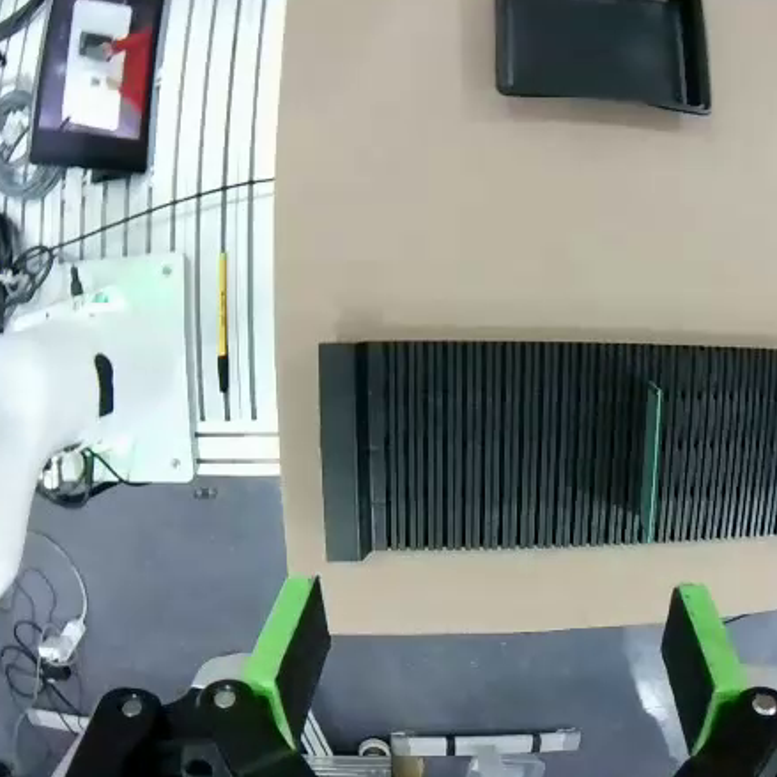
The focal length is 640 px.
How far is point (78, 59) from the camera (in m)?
0.48
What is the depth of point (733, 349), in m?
0.53
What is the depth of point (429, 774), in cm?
161.5
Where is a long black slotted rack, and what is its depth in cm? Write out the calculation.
Position in the image: (503, 445)
Opposite edges: (587, 344), (596, 546)
Apparent span = sqrt((596 - 587)^2 + (546 - 344)^2) = 202 px
Physical span: about 17.7 cm
Depth = focal length * physical span / apparent span = 640 * 17.7 / 202 = 56.1 cm
